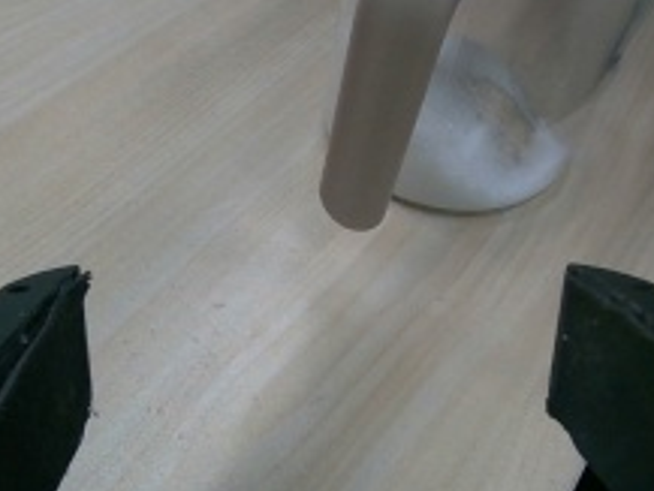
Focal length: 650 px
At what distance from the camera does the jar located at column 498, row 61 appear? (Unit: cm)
Approx. 15.9 centimetres
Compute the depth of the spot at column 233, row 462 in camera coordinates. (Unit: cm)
Approx. 14.5 centimetres
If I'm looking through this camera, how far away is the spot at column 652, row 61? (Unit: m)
Approx. 0.265 metres
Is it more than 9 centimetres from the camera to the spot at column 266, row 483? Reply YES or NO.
YES
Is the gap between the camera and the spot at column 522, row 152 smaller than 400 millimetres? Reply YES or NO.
YES
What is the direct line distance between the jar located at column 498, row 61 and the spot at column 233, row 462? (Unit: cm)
Approx. 11.2 centimetres
